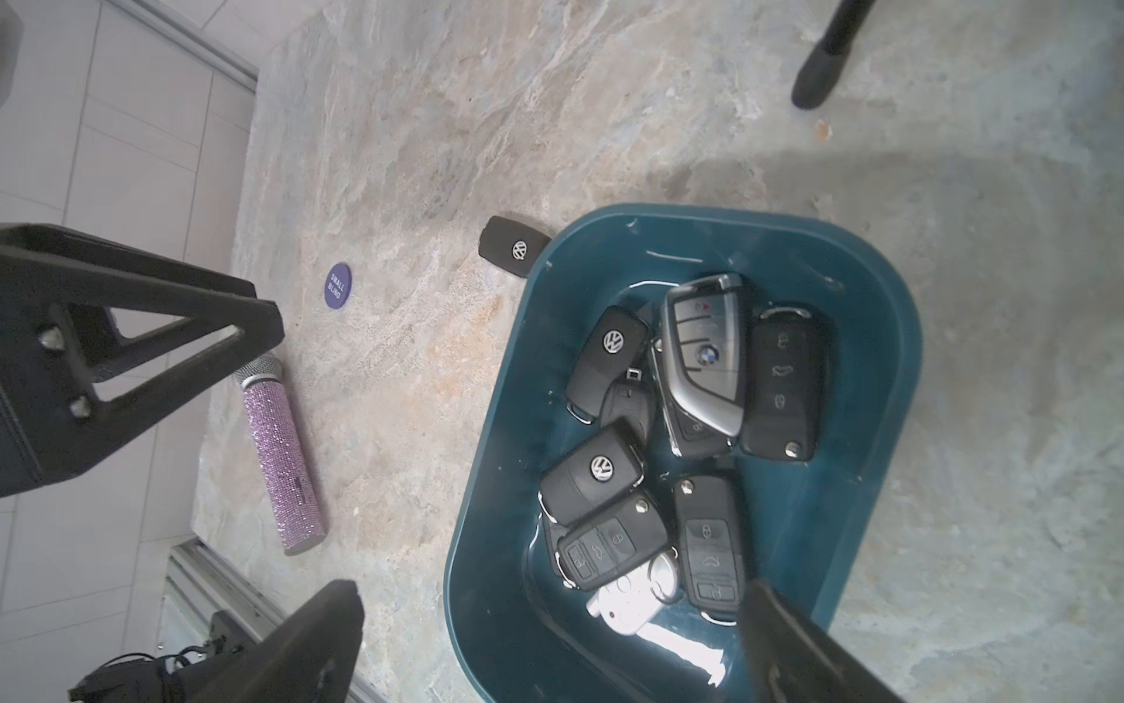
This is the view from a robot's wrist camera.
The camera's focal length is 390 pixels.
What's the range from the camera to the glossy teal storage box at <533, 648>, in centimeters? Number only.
23.9
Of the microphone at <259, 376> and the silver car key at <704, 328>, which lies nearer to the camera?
silver car key
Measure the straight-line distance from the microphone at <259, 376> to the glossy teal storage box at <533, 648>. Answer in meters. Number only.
0.433
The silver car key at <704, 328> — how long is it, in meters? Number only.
0.073
